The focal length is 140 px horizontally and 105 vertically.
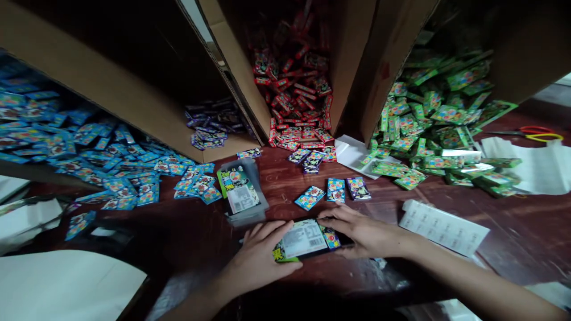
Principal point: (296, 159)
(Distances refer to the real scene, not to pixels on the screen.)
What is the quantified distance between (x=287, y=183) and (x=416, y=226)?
0.345m

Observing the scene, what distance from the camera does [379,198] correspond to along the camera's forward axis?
0.388 m

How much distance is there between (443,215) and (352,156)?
28.3cm

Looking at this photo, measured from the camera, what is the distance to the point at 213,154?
0.555 m

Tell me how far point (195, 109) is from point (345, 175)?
704 millimetres

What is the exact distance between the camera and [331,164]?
0.470 metres

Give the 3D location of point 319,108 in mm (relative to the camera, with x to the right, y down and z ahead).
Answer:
(91, -265, 559)

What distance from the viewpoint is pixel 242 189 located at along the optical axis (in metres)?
0.407

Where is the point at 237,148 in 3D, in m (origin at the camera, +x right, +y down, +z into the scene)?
(-0.236, -0.055, 0.573)

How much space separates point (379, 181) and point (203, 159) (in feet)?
2.012

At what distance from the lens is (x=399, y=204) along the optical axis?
0.380 meters

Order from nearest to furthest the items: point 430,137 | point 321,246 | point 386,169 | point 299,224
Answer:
point 321,246, point 299,224, point 386,169, point 430,137

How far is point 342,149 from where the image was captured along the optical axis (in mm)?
481

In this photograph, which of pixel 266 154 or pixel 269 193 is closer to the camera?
pixel 269 193

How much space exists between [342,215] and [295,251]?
13.3 cm

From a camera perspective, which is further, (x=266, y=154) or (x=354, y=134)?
(x=354, y=134)

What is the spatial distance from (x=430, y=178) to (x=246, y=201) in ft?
1.770

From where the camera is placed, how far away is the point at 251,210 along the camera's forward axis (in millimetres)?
373

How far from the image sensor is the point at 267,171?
47.5 cm

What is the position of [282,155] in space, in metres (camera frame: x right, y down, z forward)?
(-0.048, -0.016, 0.520)

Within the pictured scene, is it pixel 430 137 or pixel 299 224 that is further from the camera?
pixel 430 137

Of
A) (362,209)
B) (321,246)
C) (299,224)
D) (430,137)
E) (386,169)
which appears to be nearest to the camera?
(321,246)

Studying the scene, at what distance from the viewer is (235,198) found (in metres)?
0.390
